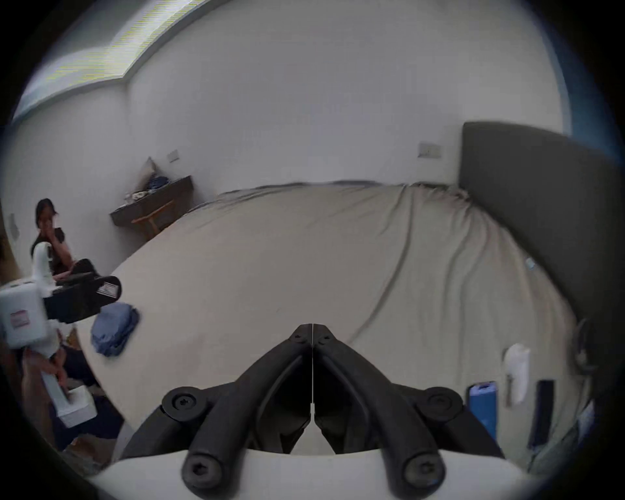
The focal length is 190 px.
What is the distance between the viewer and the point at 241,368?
287 mm

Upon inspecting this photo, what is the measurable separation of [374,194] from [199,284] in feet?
3.12

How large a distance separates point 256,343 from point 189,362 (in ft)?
0.53

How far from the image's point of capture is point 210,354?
309 millimetres

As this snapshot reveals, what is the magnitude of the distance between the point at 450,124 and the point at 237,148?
61.58 inches

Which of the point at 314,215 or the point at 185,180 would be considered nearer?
the point at 314,215

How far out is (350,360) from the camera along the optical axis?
0.234 ft

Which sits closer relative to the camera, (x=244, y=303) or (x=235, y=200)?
(x=244, y=303)

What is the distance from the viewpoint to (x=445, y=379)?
21.5 cm

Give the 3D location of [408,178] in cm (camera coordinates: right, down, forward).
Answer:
(67.5, -50.2, 112.6)

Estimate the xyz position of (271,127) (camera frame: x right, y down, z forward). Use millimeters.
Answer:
(-290, -872, 1111)

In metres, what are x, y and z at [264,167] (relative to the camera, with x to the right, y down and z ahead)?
(-0.365, -0.633, 1.300)

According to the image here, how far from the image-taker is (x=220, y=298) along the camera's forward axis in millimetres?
447

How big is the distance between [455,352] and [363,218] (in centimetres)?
59.7

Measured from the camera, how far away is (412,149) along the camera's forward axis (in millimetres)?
1006

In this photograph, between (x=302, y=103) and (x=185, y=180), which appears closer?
(x=302, y=103)

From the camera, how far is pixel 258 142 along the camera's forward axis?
119.0 centimetres

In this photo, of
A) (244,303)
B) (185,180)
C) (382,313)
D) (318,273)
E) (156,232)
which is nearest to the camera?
(382,313)

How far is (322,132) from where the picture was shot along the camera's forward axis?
108.0 cm

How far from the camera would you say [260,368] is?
0.07 metres

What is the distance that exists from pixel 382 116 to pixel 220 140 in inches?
48.37

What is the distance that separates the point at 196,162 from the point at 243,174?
53.1 cm

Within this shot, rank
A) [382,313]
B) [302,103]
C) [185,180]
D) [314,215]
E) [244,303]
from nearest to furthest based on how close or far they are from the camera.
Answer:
1. [382,313]
2. [244,303]
3. [314,215]
4. [302,103]
5. [185,180]
